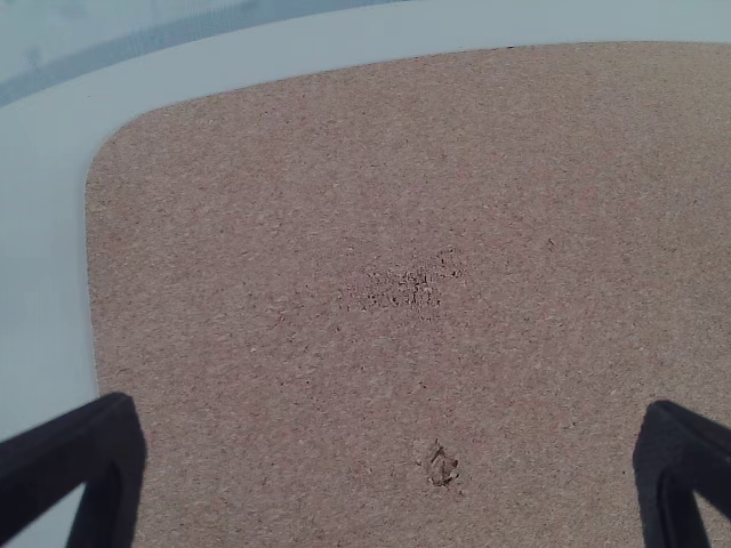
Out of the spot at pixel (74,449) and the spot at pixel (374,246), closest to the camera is the spot at pixel (74,449).
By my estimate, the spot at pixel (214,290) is 0.237 m from the camera.
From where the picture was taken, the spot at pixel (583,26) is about 0.320 m away.
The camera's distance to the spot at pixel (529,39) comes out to 0.311 m.
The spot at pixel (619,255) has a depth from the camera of 0.255 m.
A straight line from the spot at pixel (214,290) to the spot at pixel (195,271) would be 0.012 m long.
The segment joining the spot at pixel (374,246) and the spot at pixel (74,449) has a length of 0.184 m.
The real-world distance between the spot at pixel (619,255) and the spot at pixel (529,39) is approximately 0.134 m.
